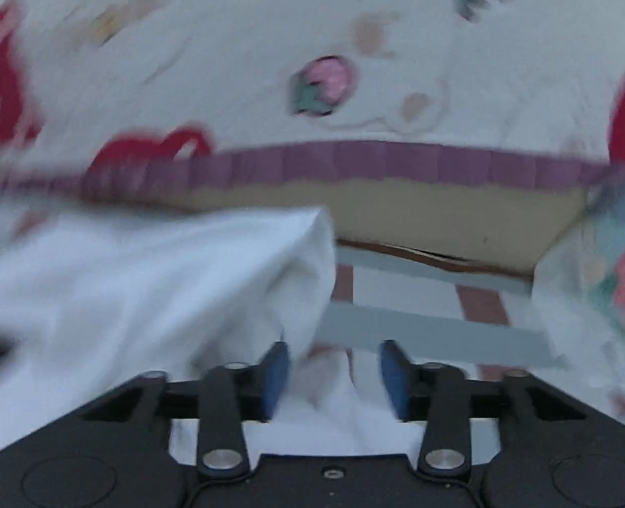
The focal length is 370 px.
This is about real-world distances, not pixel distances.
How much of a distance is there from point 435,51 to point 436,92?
4.7 centimetres

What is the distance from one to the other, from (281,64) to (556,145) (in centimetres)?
32.2

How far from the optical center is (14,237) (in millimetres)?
414

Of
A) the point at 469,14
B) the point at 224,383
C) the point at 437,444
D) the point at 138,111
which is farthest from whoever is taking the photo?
the point at 138,111

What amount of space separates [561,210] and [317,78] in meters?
0.36

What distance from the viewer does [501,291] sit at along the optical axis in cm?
44.9

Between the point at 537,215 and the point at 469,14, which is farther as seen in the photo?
the point at 537,215

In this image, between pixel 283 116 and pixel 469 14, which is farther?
pixel 283 116

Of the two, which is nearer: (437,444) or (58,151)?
(437,444)

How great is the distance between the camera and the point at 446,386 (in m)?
0.08

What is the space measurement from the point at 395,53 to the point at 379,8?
5.4 centimetres

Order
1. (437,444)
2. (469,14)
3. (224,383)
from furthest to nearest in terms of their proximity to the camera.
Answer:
(469,14) → (224,383) → (437,444)

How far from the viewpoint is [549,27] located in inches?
11.41

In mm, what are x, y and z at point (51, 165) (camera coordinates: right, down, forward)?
(-414, -141, 475)

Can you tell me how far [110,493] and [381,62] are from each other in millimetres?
409

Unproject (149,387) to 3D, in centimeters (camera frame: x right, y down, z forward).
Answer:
(-4.0, 3.2, 8.1)

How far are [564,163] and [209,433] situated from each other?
44.6 cm

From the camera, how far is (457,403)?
0.238ft

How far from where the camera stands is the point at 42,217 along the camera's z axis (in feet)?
1.50

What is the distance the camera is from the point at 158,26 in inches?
13.94

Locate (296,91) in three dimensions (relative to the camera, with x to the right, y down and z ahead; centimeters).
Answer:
(-1.9, -18.0, 38.8)

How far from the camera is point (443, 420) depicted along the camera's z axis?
0.217ft

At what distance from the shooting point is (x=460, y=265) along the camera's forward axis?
479mm
